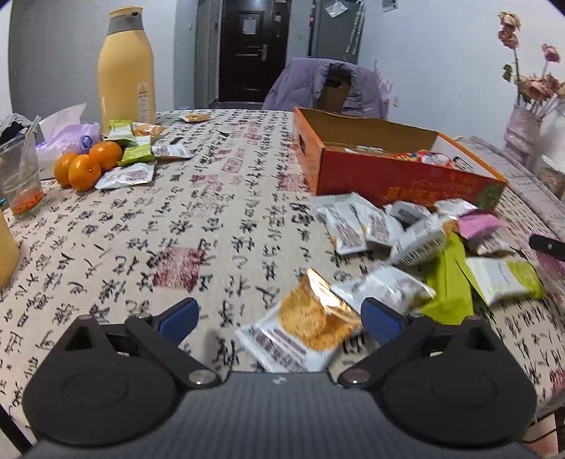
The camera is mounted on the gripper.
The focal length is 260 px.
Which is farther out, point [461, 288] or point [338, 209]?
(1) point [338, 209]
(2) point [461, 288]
(1) point [338, 209]
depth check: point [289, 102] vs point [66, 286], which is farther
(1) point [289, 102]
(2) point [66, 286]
(1) point [289, 102]
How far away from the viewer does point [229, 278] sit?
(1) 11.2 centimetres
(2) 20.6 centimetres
(2) 20.6 centimetres
